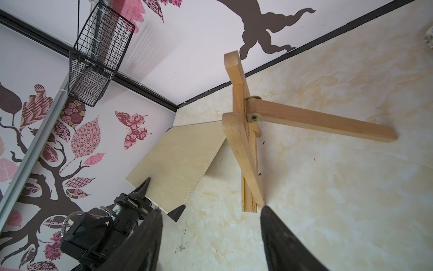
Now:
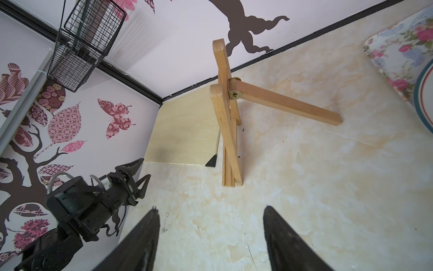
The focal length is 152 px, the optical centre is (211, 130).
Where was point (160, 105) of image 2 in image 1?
[175, 112]
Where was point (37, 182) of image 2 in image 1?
[63, 195]
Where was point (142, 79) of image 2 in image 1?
[156, 88]
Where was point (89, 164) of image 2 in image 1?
[109, 175]
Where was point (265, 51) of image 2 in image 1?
[286, 50]
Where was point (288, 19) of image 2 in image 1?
[314, 11]
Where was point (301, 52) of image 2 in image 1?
[332, 49]
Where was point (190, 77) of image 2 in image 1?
[204, 83]
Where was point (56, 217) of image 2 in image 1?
moved
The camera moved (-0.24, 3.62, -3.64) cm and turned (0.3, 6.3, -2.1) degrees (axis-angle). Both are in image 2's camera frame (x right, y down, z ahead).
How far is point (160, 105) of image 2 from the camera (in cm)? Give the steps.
Same point in image 1: (175, 112)
Lens distortion: small
Without the rotation = (175, 112) rotated by (-0.3, -6.3, 2.1) degrees = (158, 111)
Parallax in y = 111 - 105 = 6 px, too small to triangulate
Estimated depth ≈ 91.1 cm
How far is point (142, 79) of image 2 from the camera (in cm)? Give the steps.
Same point in image 1: (156, 88)
Lens distortion: small
Without the rotation = (156, 88) rotated by (-0.3, -6.3, 2.1) degrees = (138, 85)
Parallax in y = 85 - 79 = 6 px, too small to triangulate
Estimated depth ≈ 77.3 cm
